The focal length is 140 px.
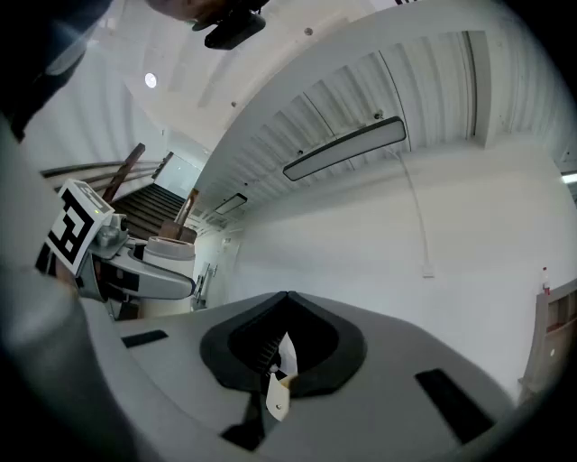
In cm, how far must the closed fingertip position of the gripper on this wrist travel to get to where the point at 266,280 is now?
189.6

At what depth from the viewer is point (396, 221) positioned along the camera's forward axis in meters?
0.999

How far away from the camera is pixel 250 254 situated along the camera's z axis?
240.0 cm

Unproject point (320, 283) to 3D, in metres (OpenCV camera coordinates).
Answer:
(0.298, 0.564, 1.279)

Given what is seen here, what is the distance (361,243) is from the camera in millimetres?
1162

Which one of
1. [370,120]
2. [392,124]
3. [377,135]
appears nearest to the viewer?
[392,124]

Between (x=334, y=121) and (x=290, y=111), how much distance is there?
0.422 metres

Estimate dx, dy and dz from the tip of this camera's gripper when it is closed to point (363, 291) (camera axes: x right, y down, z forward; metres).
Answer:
(0.608, 0.472, 0.872)

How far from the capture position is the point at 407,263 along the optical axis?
2.702 ft

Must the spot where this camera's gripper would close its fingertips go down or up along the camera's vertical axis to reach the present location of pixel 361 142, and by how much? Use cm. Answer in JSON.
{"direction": "up", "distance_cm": 70.0}

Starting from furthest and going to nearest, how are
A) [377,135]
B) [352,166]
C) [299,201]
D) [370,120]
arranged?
1. [299,201]
2. [352,166]
3. [370,120]
4. [377,135]

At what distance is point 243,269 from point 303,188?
175.6cm

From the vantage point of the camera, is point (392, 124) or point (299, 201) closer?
point (392, 124)

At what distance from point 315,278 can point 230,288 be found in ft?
6.361

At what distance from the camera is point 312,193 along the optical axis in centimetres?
189.4

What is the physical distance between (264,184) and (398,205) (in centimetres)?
188.1

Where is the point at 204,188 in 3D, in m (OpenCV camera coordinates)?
(-1.583, -0.714, 2.207)

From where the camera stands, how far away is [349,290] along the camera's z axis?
1.064 meters

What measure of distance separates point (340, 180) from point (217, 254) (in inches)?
141.85

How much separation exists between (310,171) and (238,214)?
268.2 centimetres

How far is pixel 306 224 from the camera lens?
5.702 ft

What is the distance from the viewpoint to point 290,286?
1513 millimetres

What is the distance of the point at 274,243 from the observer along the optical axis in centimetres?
203.6

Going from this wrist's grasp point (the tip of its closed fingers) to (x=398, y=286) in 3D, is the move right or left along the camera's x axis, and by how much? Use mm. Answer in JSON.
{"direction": "right", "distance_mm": 814}

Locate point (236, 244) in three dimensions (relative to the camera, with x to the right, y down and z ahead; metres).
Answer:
(-1.222, 0.408, 2.956)

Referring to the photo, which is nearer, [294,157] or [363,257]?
[363,257]

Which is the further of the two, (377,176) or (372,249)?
(377,176)
